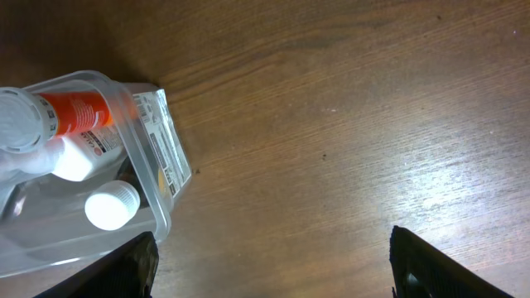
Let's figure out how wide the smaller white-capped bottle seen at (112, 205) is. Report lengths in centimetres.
3.6 cm.
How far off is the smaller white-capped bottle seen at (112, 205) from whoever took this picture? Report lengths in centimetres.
17.7 cm.
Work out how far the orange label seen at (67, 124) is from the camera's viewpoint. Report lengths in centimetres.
15.6 cm.
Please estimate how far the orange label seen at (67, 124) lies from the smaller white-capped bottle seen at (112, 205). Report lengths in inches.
2.3 in.
